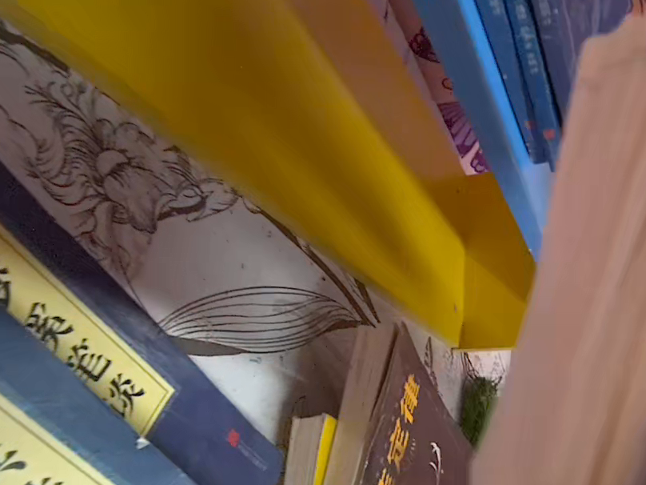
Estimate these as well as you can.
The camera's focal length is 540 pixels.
Quick one: the spot at (3, 136) or the spot at (164, 310), which is farther out from the camera? Answer: the spot at (164, 310)
Which has the larger distance to the camera, the spot at (502, 74) or the spot at (410, 298)? Answer: the spot at (410, 298)
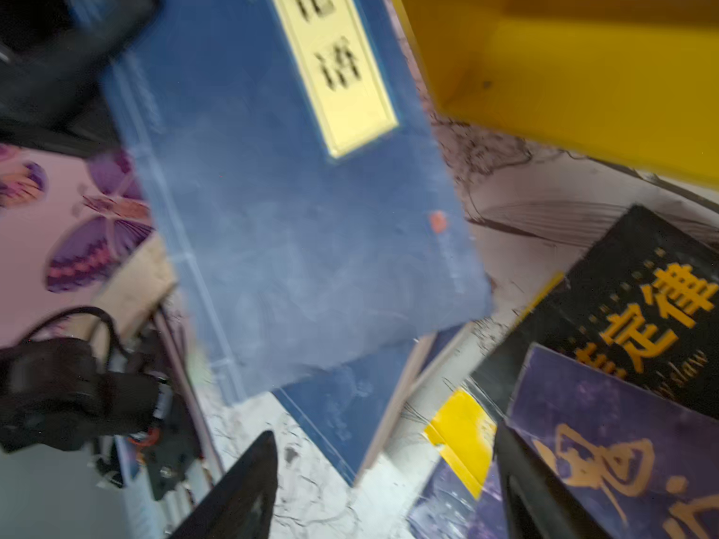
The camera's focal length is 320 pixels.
Quick one: the spot at (568, 189) or the spot at (78, 145), which is farther out from the camera? Answer: the spot at (568, 189)
Which has the larger distance to the camera, the spot at (552, 297) or the spot at (644, 500)? Answer: the spot at (552, 297)
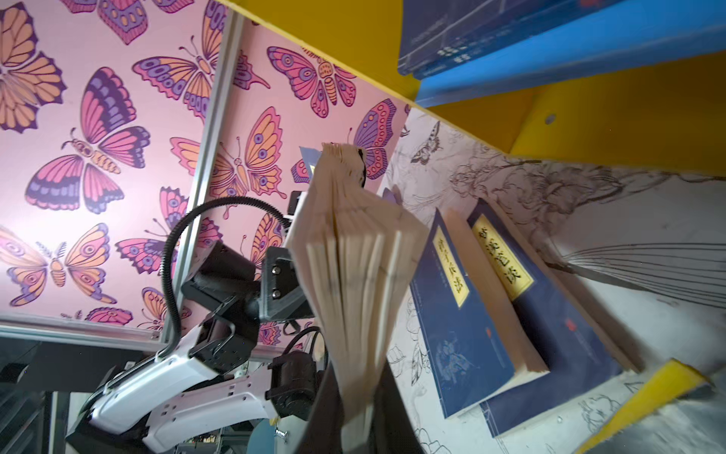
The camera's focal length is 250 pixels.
Quick one: the spot at (261, 78) or the spot at (482, 29), which is farther out from the camera? Answer: the spot at (261, 78)
Which has the larger distance to the camera, the spot at (461, 307) or the spot at (216, 33)? Answer: the spot at (216, 33)
